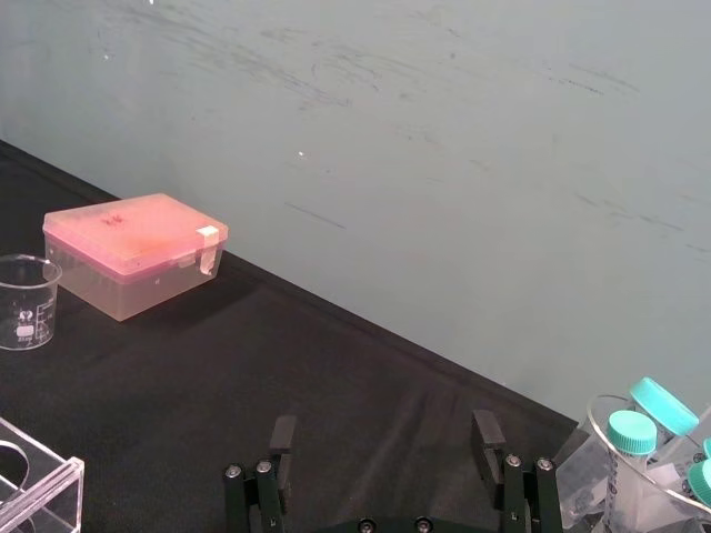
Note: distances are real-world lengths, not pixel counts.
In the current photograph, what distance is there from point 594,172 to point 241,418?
1.780 feet

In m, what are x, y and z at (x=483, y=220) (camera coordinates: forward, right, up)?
(0.652, 0.185, 0.079)

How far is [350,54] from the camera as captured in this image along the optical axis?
63.7 cm

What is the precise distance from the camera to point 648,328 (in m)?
0.623

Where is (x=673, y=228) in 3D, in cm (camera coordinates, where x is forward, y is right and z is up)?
(57.2, 41.4, 6.0)

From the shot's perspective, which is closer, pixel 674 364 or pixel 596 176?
pixel 596 176

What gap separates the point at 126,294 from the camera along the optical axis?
31.8cm

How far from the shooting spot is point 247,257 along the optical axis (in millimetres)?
827

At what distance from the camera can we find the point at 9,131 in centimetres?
92.9

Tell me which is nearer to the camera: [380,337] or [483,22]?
[380,337]

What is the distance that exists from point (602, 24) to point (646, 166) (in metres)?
0.183

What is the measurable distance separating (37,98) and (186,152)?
364 millimetres

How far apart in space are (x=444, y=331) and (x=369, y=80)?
41.4 cm

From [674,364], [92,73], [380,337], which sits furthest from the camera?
[92,73]

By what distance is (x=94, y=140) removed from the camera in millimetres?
854

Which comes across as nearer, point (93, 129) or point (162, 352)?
point (162, 352)

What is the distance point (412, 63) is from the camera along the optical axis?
61.3 centimetres

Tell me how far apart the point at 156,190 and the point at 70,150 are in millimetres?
219

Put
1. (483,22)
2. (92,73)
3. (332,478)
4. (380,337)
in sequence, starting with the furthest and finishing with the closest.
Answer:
1. (92,73)
2. (483,22)
3. (380,337)
4. (332,478)

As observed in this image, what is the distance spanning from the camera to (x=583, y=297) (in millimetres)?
640

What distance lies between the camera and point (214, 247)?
390mm

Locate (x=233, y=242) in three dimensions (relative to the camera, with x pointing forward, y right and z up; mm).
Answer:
(826, -238, 59)

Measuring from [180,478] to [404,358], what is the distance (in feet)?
0.723
